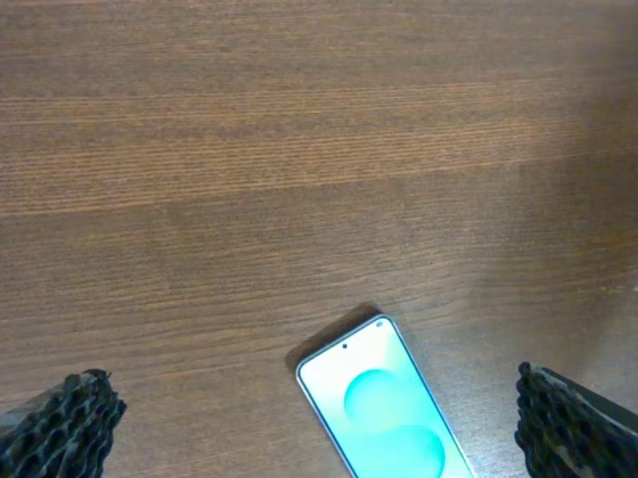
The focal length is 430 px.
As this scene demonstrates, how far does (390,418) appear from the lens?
275 millimetres

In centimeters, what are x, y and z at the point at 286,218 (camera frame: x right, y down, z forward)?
(-2.0, -1.3, 27.0)

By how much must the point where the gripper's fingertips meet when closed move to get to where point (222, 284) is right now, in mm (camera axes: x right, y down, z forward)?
(-58, -6, 167)

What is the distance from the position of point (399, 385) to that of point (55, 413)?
0.23 m

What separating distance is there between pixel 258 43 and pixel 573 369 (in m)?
0.32

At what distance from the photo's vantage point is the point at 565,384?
8.4 cm

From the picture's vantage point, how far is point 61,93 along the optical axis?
9.57 inches

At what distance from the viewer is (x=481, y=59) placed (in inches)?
11.68

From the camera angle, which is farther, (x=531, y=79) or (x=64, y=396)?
(x=531, y=79)

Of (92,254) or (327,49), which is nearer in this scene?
(92,254)

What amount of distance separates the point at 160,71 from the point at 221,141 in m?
0.05

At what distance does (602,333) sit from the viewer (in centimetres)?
31.9

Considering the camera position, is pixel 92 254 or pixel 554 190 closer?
pixel 92 254

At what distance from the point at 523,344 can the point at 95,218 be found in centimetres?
29.3

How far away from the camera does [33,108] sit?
9.46 inches

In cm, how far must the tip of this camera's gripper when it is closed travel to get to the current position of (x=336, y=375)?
18.0

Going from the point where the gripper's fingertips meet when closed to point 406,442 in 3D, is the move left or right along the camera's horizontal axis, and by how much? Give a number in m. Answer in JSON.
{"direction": "right", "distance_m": 0.057}

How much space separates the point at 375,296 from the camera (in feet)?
0.92

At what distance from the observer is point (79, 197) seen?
0.805 ft

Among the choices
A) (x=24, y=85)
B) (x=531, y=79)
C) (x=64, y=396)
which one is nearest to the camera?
(x=64, y=396)

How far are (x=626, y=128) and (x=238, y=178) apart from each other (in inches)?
11.49

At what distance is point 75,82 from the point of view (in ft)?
0.80

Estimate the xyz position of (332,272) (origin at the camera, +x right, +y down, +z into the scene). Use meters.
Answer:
(0.009, 0.022, 0.276)

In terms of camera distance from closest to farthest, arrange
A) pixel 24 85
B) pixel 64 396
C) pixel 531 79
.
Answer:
1. pixel 64 396
2. pixel 24 85
3. pixel 531 79

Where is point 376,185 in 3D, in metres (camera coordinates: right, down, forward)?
(0.038, -0.035, 0.282)

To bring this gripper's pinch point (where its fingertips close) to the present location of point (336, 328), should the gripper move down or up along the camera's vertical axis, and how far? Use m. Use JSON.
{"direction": "down", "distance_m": 0.024}

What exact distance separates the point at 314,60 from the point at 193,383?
0.21 meters
